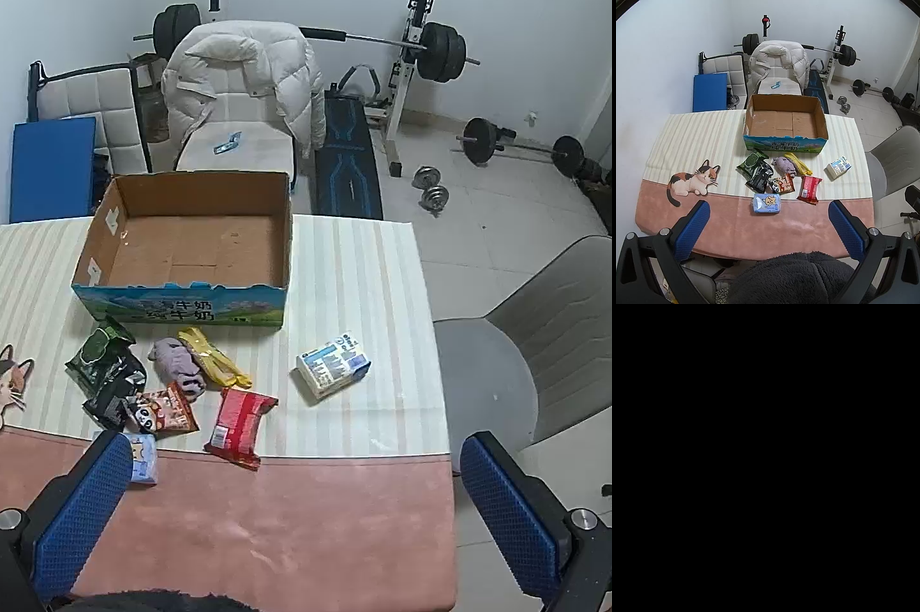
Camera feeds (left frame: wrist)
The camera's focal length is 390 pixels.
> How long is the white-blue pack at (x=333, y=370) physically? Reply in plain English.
Estimated 105 millimeters.
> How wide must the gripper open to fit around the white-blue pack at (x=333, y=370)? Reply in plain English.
Something like 74 millimeters.
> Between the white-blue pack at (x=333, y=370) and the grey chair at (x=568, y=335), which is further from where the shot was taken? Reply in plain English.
The grey chair is more distant.
